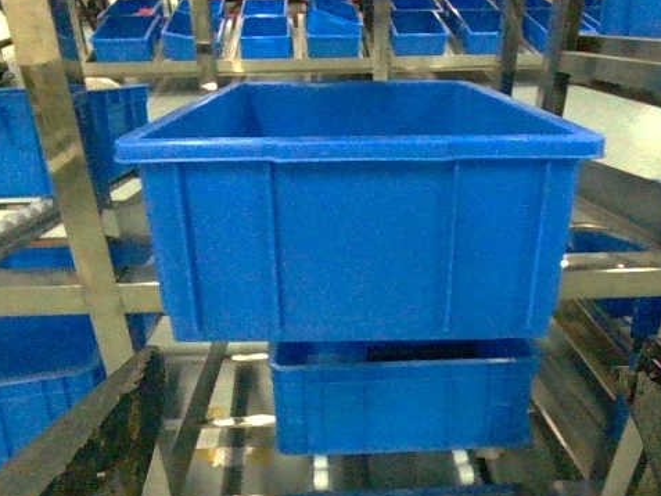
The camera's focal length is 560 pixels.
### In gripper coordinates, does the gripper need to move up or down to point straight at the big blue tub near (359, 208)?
down

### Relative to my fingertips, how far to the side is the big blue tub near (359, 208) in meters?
0.005 to the left

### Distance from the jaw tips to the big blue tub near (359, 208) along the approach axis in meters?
0.291

